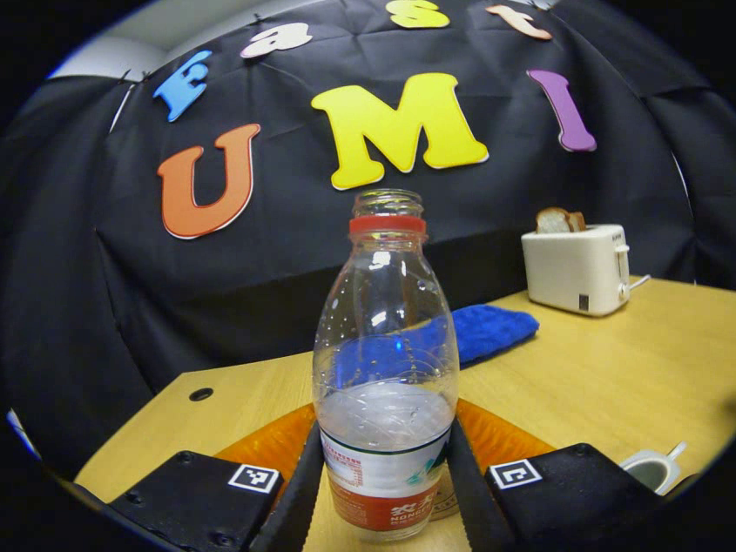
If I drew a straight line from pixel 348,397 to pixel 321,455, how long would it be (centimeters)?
4.1
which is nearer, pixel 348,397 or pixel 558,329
pixel 348,397
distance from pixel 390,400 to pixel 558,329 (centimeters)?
38.4
